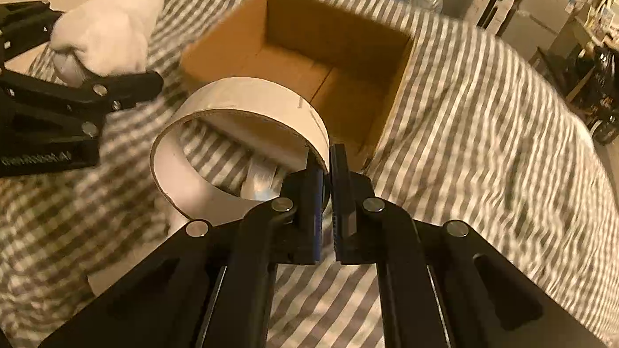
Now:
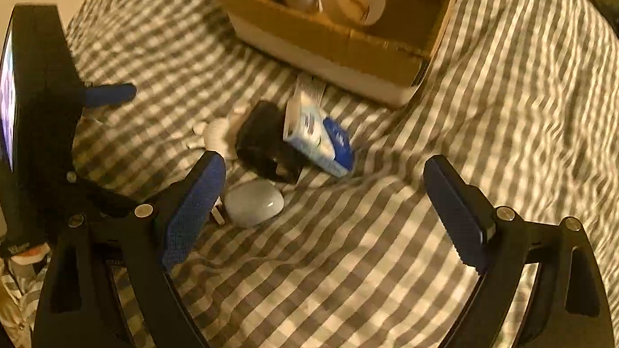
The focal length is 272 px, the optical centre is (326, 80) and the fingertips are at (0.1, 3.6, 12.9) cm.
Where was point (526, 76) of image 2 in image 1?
[466, 152]
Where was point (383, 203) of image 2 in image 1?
[333, 276]
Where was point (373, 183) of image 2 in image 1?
[324, 257]
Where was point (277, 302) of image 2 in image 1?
out of view
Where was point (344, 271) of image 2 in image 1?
[302, 334]
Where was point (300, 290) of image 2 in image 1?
out of view
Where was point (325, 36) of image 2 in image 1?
[274, 129]
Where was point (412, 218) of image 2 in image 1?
[358, 289]
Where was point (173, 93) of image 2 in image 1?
[134, 166]
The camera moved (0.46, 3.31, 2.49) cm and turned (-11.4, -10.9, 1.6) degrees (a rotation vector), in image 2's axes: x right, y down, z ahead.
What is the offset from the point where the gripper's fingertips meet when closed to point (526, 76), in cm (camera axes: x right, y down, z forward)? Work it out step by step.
In image 1: (466, 152)
Lens distortion: too large to triangulate
Depth ≈ 25.2 cm
Right of the camera ≈ 23.0 cm
Down from the camera ≈ -0.5 cm
Offset = (right, down, depth) − fingertips = (23.0, -0.5, 25.2) − (0.1, 3.6, 12.9) = (22.9, -4.1, 12.3) cm
Would closing now pinch that exact spot? no
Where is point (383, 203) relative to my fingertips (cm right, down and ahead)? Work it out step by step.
In image 1: (333, 276)
Lens distortion: too large to triangulate
Depth ≈ 17.0 cm
Right of the camera ≈ 3.9 cm
Down from the camera ≈ 8.4 cm
Offset = (right, down, depth) − fingertips = (3.9, 8.4, 17.0) − (0.1, 3.6, 12.9) = (3.8, 4.8, 4.1) cm
Would closing now pinch that exact spot? no
